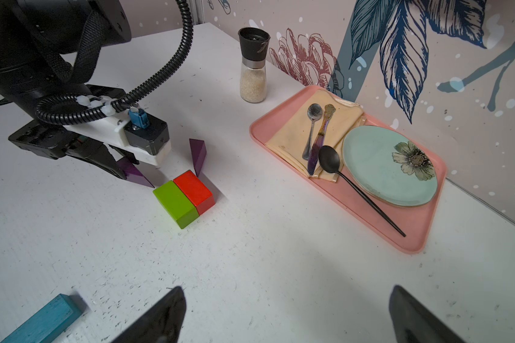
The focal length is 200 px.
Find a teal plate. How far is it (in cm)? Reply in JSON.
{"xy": [389, 166], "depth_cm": 43.0}
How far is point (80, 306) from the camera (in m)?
0.23
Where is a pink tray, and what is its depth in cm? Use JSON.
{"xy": [414, 219], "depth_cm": 37.2}
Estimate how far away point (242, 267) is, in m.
0.28
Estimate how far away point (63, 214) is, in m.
0.29
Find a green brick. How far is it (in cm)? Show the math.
Location: (179, 206)
Edges: (162, 185), (191, 222)
Size in the image = sqrt((191 - 162)^2 + (222 - 185)^2) = 47 px
True size ≈ 6.7 cm
Distance = focal length * true size / size in the image = 200 * 6.7 / 47 = 28.5 cm
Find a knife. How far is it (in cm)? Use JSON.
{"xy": [329, 109], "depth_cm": 50.6}
